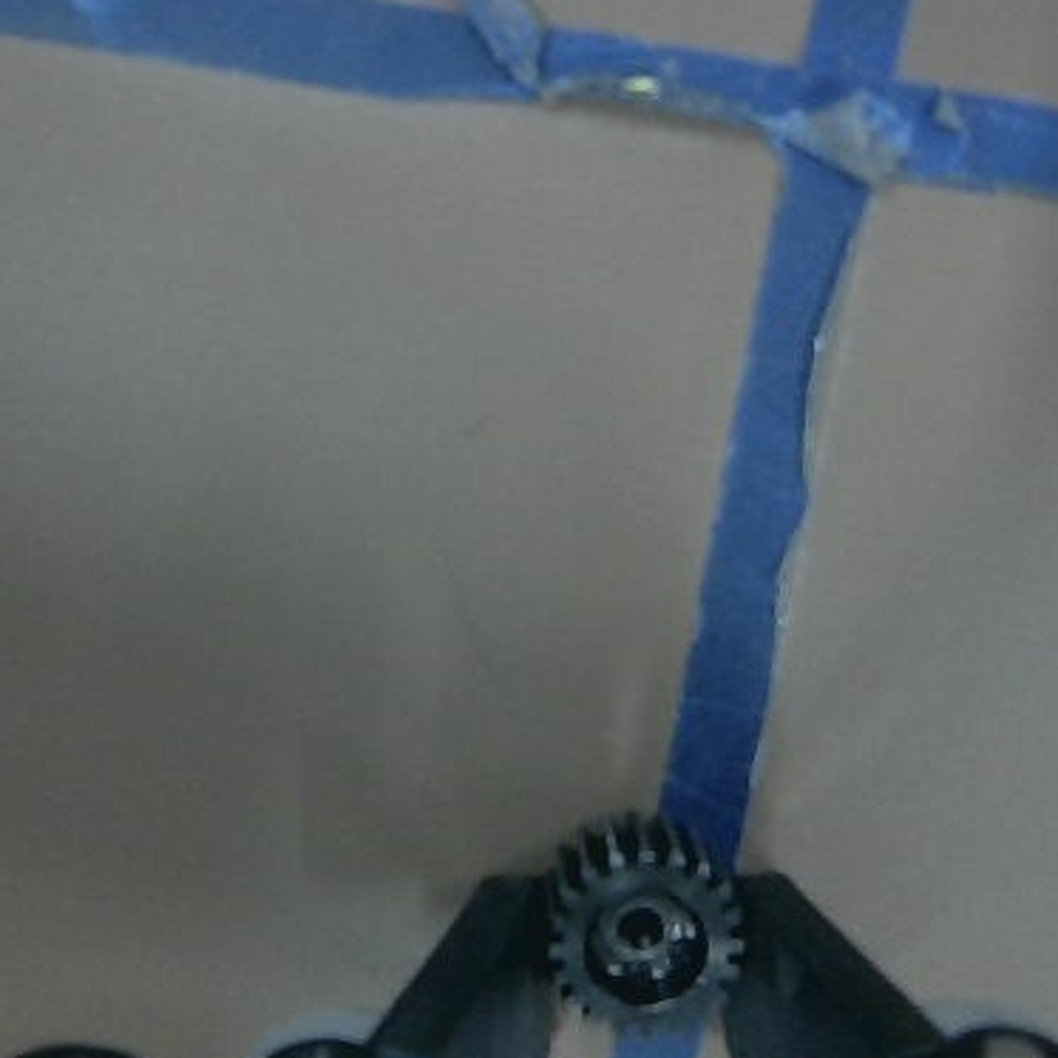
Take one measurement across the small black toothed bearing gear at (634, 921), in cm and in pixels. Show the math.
True size ≈ 2.0 cm
Opposite edges: (554, 921), (738, 921)
Size in pixels = 738 − 554 = 184 px
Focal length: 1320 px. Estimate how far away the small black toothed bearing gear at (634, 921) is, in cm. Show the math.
Distance = focal length × true size / size in pixels = 1320 × 2.0 / 184 = 14.3 cm
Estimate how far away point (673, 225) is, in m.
0.14
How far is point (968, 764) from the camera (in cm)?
15.3
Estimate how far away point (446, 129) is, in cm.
14.3
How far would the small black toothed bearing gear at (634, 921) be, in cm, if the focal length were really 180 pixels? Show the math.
Distance = focal length × true size / size in pixels = 180 × 2.0 / 184 = 2.0 cm
